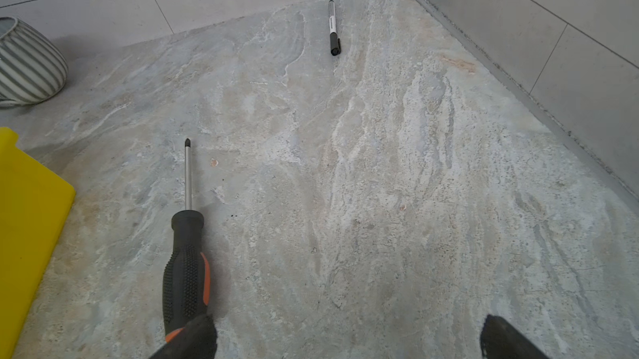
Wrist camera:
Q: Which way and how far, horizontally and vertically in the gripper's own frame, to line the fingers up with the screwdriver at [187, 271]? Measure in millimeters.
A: left 119 mm, down 62 mm
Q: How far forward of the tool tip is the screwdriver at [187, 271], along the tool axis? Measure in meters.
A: 0.078 m
